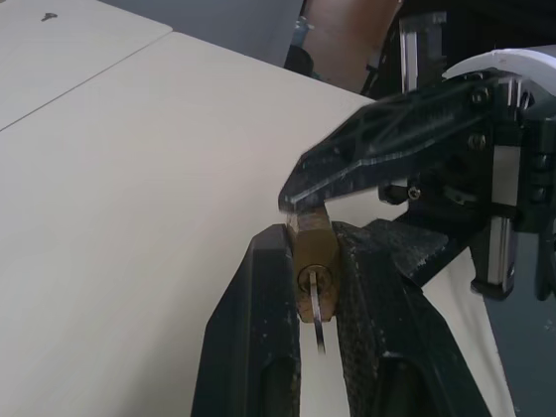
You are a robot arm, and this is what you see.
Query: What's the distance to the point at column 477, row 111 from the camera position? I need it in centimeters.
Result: The camera is 11.5 cm from the point at column 477, row 111.
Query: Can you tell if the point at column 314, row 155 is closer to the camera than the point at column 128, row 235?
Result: Yep
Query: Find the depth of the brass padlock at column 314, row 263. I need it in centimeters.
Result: 8.6 cm.
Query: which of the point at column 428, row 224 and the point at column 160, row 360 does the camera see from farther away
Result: The point at column 160, row 360 is further.
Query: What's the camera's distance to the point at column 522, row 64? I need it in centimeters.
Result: Roughly 12.6 cm.
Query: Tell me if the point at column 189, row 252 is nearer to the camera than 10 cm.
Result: Nope
